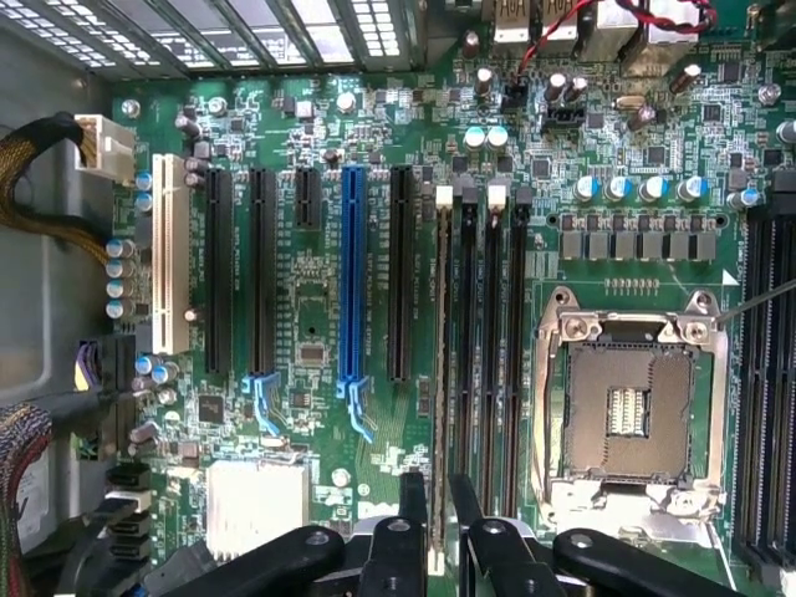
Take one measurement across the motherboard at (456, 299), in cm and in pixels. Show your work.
Real span ~ 27.2 cm
Edge pixels: (109, 302), (743, 297)
Span in pixels = sqrt((743 - 109)**2 + (302 - 297)**2) = 634 px
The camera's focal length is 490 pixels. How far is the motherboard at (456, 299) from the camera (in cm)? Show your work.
Depth = focal length * real span / span in pixels = 490 * 27.2 / 634 = 21.0 cm
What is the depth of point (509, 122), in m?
0.206
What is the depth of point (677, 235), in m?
0.195
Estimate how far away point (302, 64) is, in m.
0.208
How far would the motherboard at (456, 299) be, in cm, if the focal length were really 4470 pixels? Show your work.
Depth = focal length * real span / span in pixels = 4470 * 27.2 / 634 = 191.8 cm
